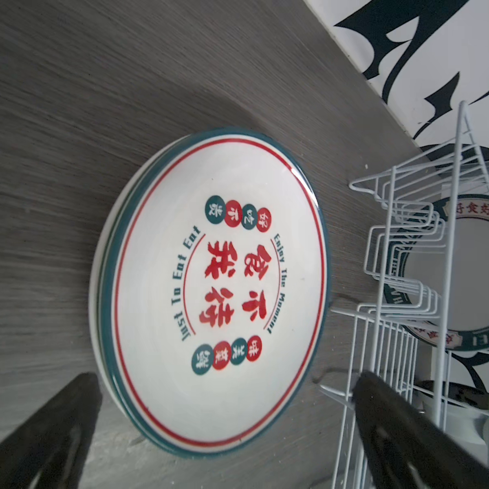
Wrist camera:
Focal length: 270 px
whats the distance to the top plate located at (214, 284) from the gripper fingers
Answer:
approx. 97 millimeters
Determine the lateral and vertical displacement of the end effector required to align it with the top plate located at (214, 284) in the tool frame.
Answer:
left 4 millimeters, down 27 millimeters
